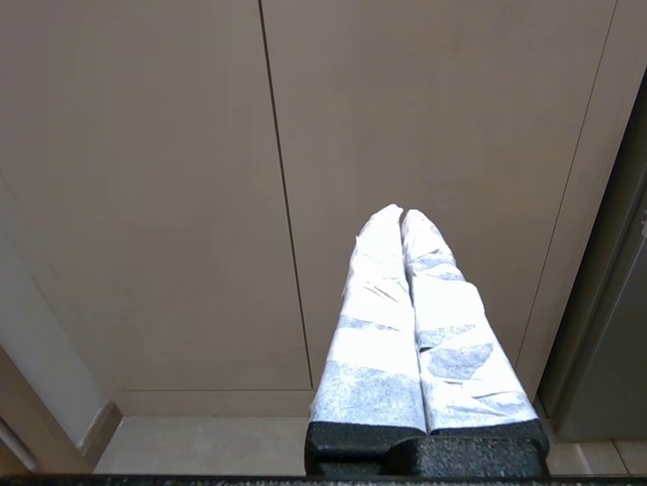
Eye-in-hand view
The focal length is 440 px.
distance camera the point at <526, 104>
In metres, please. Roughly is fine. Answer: Around 0.77 metres.
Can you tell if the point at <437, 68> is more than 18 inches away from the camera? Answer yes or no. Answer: Yes.
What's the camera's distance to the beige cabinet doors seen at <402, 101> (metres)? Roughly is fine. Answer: I'd say 0.79 metres.
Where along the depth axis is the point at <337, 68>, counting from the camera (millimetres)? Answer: The depth is 771 millimetres.
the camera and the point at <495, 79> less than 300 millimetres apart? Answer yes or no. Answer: No.
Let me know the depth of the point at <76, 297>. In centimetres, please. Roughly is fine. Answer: Its depth is about 117 centimetres.
